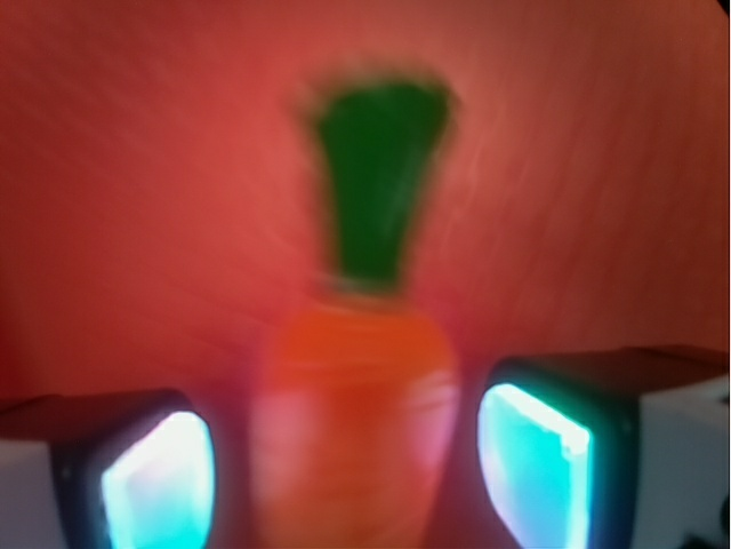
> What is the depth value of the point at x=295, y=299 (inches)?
It's roughly 3.3 in from the lens.
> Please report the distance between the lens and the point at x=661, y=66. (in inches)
Roughly 3.1 in from the viewpoint.
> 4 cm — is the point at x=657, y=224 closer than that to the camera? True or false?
false
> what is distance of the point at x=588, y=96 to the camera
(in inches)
Somewhere near 3.2 in.
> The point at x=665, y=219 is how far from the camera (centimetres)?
Somewhere near 8.1 cm.
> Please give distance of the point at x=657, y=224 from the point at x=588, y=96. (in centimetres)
I get 3.3 cm.
